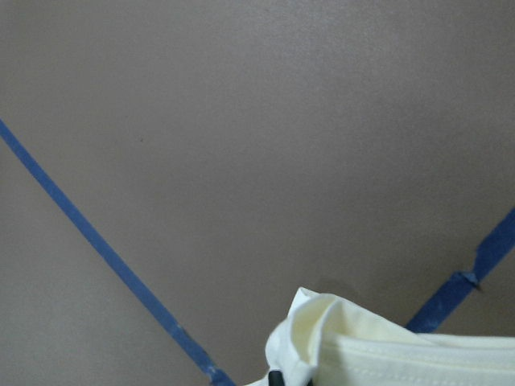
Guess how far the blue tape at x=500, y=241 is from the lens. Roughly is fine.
approx. 157 millimetres

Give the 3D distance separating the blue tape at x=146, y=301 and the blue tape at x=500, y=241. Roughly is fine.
approx. 194 millimetres

